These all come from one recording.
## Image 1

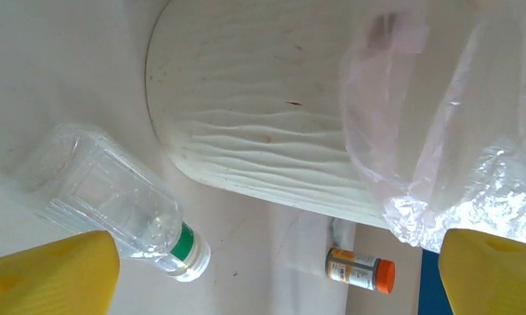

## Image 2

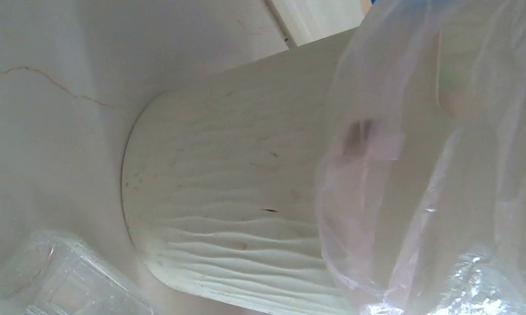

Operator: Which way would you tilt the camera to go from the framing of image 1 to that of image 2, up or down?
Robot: up
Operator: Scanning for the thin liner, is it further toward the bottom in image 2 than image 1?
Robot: yes
